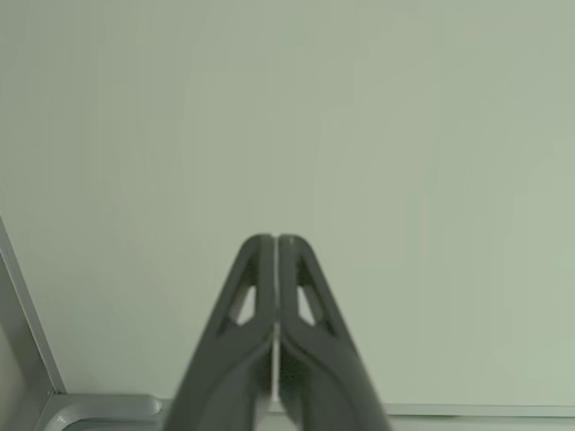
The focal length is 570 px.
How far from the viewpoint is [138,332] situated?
0.83 m

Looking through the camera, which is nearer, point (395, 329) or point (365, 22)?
point (365, 22)

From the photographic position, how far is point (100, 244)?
2.453 feet

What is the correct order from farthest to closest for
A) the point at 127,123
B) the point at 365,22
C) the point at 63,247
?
the point at 63,247 → the point at 127,123 → the point at 365,22

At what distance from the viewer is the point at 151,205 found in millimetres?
709

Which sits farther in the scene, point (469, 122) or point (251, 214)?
point (251, 214)

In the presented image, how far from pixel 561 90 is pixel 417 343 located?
396mm

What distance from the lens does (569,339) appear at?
30.94 inches

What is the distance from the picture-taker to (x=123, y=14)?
583 millimetres

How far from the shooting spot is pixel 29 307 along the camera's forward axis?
81.5cm

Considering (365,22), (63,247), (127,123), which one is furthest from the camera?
(63,247)

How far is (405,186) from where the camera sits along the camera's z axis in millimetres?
673

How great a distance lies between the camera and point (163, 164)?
677 millimetres

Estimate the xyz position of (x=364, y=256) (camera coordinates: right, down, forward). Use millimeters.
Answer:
(102, 52, 734)

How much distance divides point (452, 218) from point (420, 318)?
0.17m

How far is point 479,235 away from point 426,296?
11.5cm

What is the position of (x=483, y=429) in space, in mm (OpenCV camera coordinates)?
(315, 342, 907)

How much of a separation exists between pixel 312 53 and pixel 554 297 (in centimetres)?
45.0

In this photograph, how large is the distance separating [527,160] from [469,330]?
26.8 cm

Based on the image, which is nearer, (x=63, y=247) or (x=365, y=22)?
(x=365, y=22)

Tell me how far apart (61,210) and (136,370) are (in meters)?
0.30

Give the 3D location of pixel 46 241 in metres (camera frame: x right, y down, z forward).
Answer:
(-0.325, 0.034, 0.747)

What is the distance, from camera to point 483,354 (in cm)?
81.7
